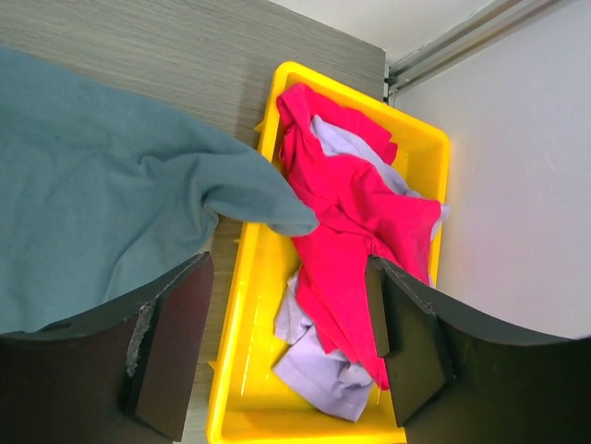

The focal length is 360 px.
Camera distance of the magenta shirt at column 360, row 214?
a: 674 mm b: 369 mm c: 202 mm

b

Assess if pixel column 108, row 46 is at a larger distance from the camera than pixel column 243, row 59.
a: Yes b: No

b

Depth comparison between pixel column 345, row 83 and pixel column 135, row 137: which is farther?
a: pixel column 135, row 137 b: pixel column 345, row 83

b

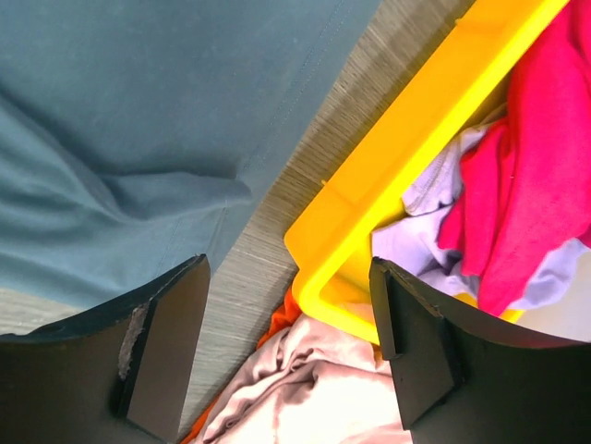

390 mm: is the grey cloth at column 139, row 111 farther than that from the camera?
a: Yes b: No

b

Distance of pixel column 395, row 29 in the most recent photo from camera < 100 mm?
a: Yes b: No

b

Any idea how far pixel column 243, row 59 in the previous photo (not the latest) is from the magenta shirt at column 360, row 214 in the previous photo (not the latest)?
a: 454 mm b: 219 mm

b

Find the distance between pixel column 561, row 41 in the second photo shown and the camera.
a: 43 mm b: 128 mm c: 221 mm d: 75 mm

c

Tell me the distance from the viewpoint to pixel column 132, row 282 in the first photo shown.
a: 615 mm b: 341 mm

b

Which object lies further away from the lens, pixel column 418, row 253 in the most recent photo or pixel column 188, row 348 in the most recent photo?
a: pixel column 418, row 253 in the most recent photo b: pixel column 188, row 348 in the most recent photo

a

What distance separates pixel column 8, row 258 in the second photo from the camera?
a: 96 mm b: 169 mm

b

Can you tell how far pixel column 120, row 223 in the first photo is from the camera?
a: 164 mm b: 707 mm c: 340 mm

c

